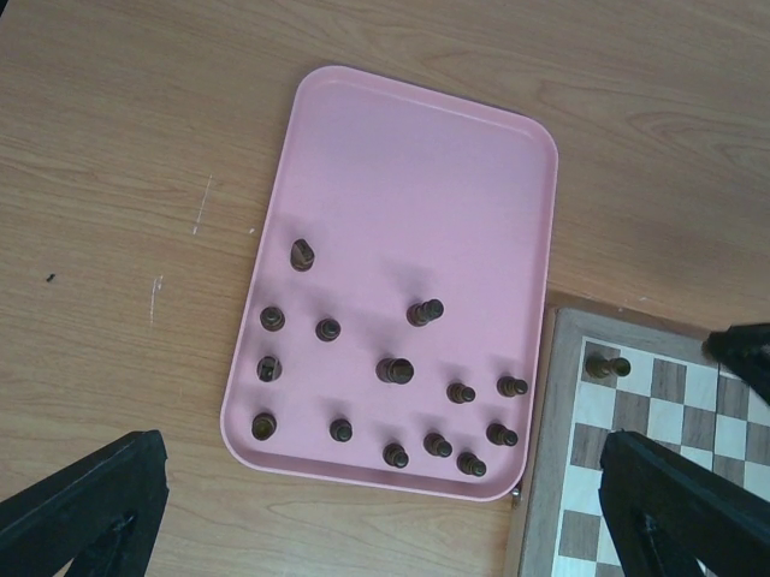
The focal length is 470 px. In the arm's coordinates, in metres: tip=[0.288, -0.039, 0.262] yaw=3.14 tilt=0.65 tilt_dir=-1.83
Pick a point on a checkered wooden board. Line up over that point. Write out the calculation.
Checkered wooden board: at (696, 409)
Going straight down, the gripper lands at: (317, 405)
Error right in the picture ≈ 0.291 m
Error up in the picture ≈ -0.006 m
Picture right, in the arm's axes = (cos(yaw), sin(yaw)) = (cos(3.14), sin(3.14)) = (-1.000, 0.002)
Picture up, in the arm's axes = (-sin(yaw), cos(yaw)) = (-0.002, -1.000)
Move = error right × picture right + error up × picture up = 0.291 × (-1.000, 0.002) + (-0.006) × (-0.002, -1.000) = (-0.291, 0.007) m
New position = tip + move = (0.288, -0.039) + (-0.291, 0.007) = (-0.003, -0.032) m
Distance to move = √((-0.291)² + 0.007²) = 0.291 m
Lined up before the move (within 0.02 m)? 0.291 ≥ 0.02, so no
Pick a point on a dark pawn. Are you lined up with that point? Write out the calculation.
Dark pawn: at (394, 453)
Going straight down, the gripper lands at: (317, 405)
Error right in the picture ≈ 0.052 m
Error up in the picture ≈ -0.032 m
Picture right, in the arm's axes = (cos(yaw), sin(yaw)) = (cos(3.14), sin(3.14)) = (-1.000, 0.002)
Picture up, in the arm's axes = (-sin(yaw), cos(yaw)) = (-0.002, -1.000)
Move = error right × picture right + error up × picture up = 0.052 × (-1.000, 0.002) + (-0.032) × (-0.002, -1.000) = (-0.052, 0.032) m
New position = tip + move = (0.288, -0.039) + (-0.052, 0.032) = (0.236, -0.007) m
Distance to move = √((-0.052)² + 0.032²) = 0.061 m
Lined up (within 0.02 m)? 0.061 ≥ 0.02, so no
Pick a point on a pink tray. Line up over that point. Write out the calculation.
Pink tray: at (418, 191)
Going straight down, the gripper lands at: (317, 405)
Error right in the picture ≈ 0.076 m
Error up in the picture ≈ 0.165 m
Picture right, in the arm's axes = (cos(yaw), sin(yaw)) = (cos(3.14), sin(3.14)) = (-1.000, 0.002)
Picture up, in the arm's axes = (-sin(yaw), cos(yaw)) = (-0.002, -1.000)
Move = error right × picture right + error up × picture up = 0.076 × (-1.000, 0.002) + 0.165 × (-0.002, -1.000) = (-0.076, -0.165) m
New position = tip + move = (0.288, -0.039) + (-0.076, -0.165) = (0.212, -0.204) m
Distance to move = √((-0.076)² + (-0.165)²) = 0.182 m
Lined up before the move (within 0.02 m)? 0.182 ≥ 0.02, so no
